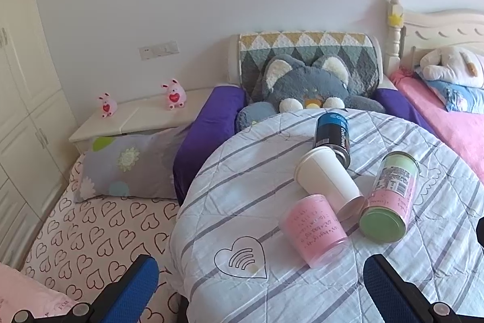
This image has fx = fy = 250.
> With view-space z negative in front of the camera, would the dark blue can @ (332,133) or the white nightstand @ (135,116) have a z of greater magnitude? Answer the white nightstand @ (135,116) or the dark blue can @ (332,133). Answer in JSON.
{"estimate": "the white nightstand"}
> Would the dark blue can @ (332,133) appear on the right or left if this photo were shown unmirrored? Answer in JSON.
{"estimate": "right"}
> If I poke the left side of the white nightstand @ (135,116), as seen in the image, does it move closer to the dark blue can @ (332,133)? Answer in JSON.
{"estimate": "yes"}
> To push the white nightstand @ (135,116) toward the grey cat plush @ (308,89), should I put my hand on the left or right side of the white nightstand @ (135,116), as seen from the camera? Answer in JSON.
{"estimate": "left"}
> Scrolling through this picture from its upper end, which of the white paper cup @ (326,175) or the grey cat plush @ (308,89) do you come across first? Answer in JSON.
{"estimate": "the grey cat plush"}
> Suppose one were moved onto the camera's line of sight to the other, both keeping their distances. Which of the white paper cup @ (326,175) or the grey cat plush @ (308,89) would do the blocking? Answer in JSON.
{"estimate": "the white paper cup"}
